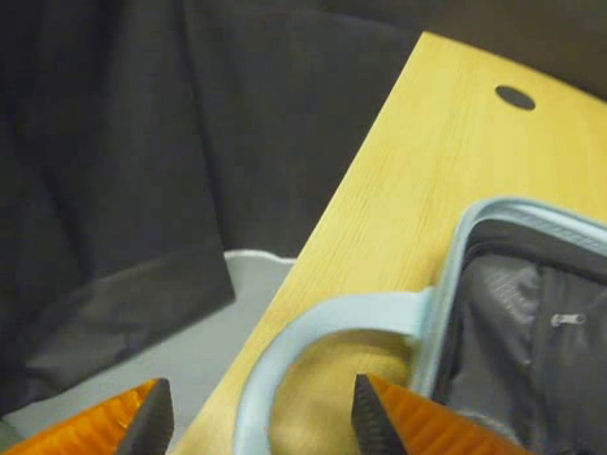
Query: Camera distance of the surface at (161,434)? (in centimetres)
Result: 10.9 centimetres
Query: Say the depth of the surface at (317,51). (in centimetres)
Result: 59.8 centimetres
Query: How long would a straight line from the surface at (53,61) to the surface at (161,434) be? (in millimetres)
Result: 490 millimetres
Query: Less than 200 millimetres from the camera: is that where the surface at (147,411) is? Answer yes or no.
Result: yes
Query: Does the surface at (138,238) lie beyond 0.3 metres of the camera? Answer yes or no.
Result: yes
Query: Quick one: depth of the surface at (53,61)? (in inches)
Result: 15.7 inches
